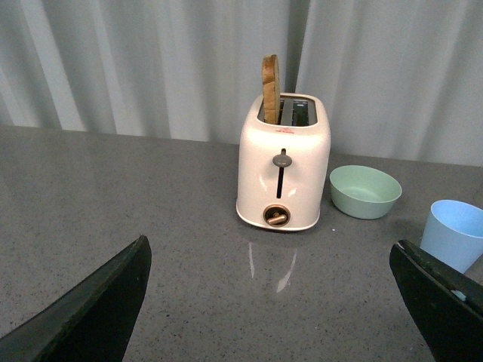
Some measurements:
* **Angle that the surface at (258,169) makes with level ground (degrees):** 88
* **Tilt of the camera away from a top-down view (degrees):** 59
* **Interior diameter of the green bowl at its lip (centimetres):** 12.1
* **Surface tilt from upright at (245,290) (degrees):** 90
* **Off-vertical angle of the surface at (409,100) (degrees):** 3
